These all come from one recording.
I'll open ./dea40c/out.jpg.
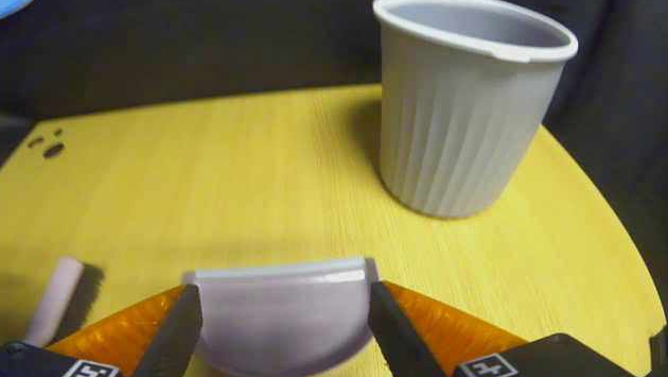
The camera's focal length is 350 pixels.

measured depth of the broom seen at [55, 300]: 27.3 centimeters
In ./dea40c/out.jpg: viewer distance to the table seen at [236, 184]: 49.9 centimeters
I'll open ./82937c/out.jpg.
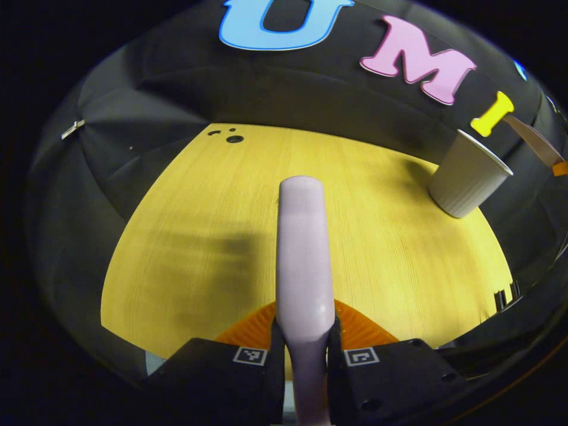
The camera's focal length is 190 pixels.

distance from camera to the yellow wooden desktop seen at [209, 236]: 31.2 centimeters
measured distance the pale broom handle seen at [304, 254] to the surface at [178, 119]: 72.2 centimeters
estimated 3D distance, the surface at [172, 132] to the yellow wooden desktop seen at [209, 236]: 55.5 centimeters
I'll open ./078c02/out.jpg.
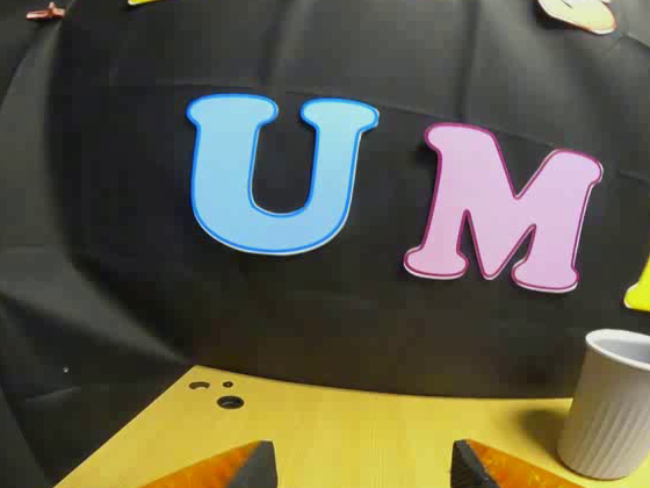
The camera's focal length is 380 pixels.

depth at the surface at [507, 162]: 59.5 centimeters
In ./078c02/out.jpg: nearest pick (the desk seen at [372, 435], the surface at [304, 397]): the desk seen at [372, 435]
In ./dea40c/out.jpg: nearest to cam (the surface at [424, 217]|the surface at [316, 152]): the surface at [424, 217]
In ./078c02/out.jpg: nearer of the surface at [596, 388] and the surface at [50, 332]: the surface at [596, 388]
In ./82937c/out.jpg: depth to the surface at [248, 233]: 32.4 centimeters
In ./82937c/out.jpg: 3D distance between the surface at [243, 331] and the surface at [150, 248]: 29.7 centimeters
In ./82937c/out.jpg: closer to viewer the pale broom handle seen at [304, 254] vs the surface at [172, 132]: the pale broom handle seen at [304, 254]
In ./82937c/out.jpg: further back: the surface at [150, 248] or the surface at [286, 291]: the surface at [150, 248]
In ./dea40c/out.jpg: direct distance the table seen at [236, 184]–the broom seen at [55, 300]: 32.4 centimeters
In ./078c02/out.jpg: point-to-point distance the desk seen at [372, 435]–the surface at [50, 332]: 68.9 centimeters
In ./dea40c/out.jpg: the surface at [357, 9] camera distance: 44.3 centimeters
